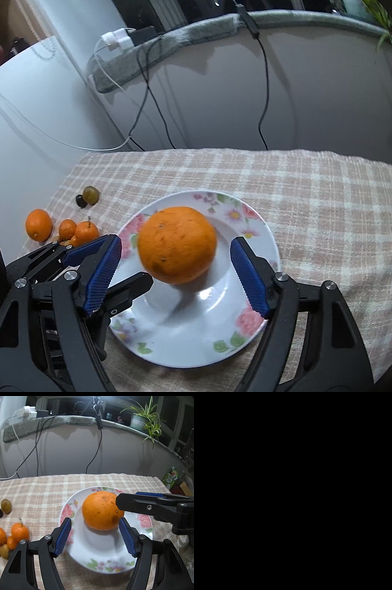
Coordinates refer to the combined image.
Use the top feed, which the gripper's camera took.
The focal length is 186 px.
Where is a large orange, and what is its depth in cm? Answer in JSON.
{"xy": [178, 244], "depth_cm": 13.9}
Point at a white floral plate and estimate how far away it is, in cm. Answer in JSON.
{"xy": [203, 325], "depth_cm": 13.3}
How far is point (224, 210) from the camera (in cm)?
18.5
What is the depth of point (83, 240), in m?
0.25
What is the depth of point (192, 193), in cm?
20.8
